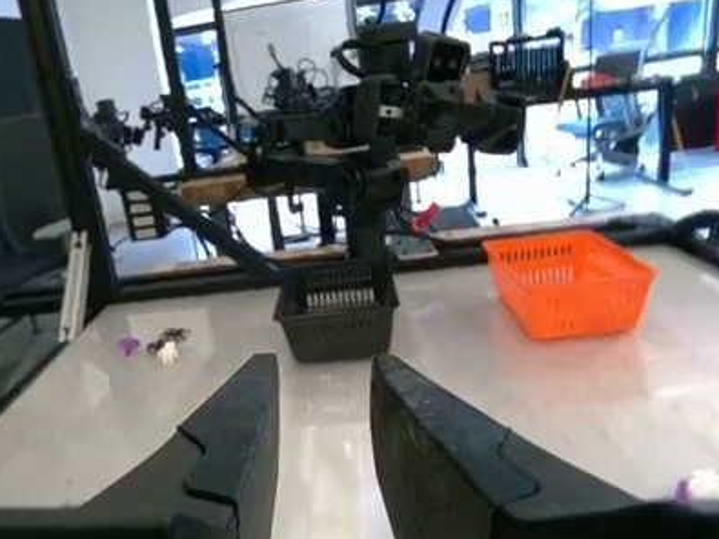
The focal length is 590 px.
the surface at x=155, y=326 distance from viewpoint: 66.6 centimetres
the surface at x=532, y=427 distance from the surface at x=155, y=326: 43.5 centimetres
the surface at x=532, y=427 depth value: 41.4 centimetres
